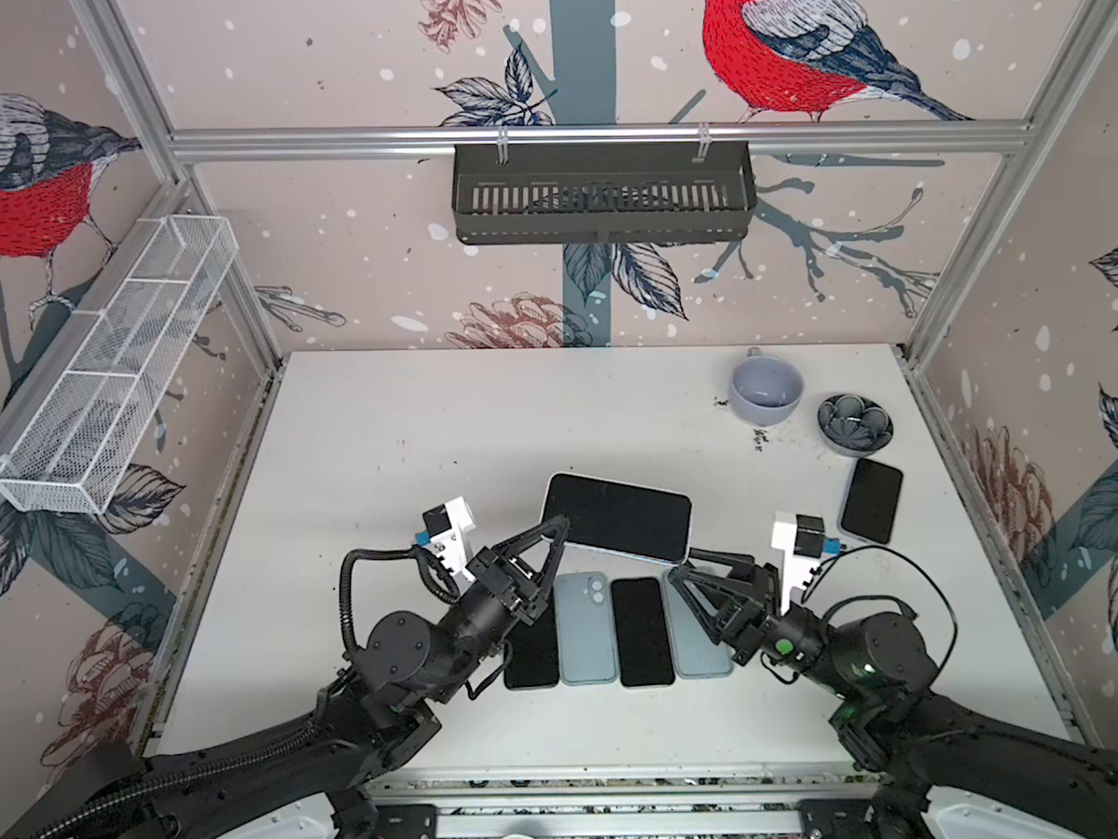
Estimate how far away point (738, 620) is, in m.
0.634
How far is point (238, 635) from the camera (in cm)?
91.3
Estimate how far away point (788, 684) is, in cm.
70.2
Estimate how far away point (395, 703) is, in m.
0.586
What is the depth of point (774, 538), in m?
0.632
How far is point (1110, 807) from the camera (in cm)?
45.9
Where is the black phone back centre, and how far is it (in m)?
(644, 652), 0.884 m
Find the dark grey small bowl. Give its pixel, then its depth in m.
(852, 424), 1.117 m
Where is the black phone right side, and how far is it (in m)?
(871, 510), 1.017 m
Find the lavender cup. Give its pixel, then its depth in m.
(766, 390), 1.146 m
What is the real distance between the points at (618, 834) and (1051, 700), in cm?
57.3
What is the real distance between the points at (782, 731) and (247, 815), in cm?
60.9
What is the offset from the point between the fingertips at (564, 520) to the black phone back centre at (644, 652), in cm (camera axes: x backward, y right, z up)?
-19.6, 10.6, -20.4
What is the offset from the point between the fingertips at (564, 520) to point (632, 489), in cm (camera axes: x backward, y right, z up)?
-1.1, 7.0, 3.0
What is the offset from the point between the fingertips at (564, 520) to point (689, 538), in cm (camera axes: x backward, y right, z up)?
2.0, 12.3, -1.5
